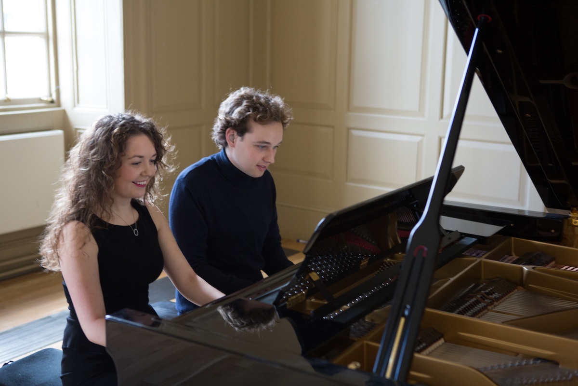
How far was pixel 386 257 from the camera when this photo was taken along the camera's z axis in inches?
72.9

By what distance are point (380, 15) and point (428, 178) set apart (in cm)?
254

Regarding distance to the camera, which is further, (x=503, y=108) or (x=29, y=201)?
(x=29, y=201)

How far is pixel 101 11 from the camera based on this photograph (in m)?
3.99

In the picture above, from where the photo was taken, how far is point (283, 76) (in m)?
4.84

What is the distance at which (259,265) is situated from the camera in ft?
7.41

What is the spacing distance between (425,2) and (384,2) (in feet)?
1.02

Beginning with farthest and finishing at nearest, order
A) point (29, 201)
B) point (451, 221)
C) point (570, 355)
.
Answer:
point (29, 201) > point (451, 221) > point (570, 355)

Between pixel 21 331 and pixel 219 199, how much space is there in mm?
1602

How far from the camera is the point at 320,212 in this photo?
4.81 meters

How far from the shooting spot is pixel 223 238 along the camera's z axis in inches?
85.0

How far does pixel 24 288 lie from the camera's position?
3695 mm

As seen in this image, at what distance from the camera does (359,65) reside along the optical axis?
4.48m

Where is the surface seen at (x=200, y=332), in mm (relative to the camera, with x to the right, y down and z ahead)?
(-177, 279, 1242)

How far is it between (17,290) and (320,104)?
8.00ft

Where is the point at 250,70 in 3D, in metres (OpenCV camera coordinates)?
(-0.30, -0.98, 4.95)

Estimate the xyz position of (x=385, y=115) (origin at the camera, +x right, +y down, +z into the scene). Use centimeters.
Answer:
(68, -55, 440)

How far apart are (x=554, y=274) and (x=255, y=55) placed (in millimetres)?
3495

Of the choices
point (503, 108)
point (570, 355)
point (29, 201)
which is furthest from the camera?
point (29, 201)

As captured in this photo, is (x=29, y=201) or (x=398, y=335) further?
(x=29, y=201)

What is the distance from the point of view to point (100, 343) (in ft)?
5.30

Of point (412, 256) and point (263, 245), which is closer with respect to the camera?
point (412, 256)

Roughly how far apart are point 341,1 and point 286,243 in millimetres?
1849
